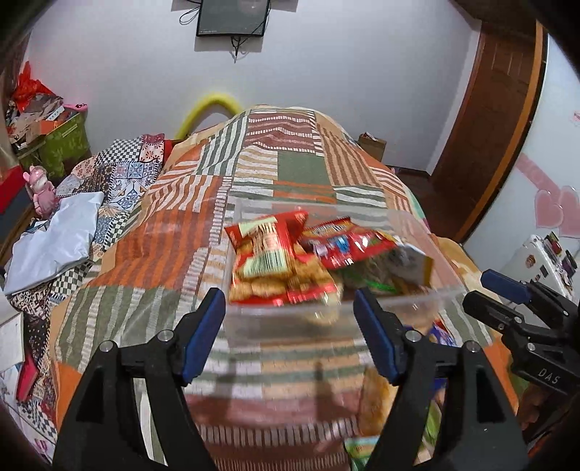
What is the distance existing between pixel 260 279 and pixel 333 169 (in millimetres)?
379

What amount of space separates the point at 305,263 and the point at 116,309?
0.733 feet

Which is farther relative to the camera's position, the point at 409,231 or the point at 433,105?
the point at 433,105

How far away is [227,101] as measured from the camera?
3.902 feet

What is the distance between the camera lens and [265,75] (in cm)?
113.4

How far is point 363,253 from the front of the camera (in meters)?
0.194

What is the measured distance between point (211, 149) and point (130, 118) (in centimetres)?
119.1

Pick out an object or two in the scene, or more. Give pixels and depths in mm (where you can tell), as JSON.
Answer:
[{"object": "bedspread", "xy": [145, 254], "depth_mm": 277}, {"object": "red snack bag", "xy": [268, 254], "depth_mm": 169}, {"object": "wooden door", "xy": [489, 109]}, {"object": "clear plastic box", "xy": [399, 301]}]

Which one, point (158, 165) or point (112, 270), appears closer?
point (112, 270)

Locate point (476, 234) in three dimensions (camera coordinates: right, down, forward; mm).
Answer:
(1159, 7, 1034)

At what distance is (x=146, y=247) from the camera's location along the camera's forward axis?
0.285 meters

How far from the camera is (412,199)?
51.7 cm

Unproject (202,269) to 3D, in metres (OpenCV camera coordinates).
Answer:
(-0.109, 0.044, 0.258)

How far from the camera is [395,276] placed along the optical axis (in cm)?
22.2

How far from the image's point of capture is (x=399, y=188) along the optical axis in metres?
0.503

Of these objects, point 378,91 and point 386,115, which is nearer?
point 378,91

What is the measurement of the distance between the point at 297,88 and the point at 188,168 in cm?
116.9

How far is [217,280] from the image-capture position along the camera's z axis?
25.4 cm
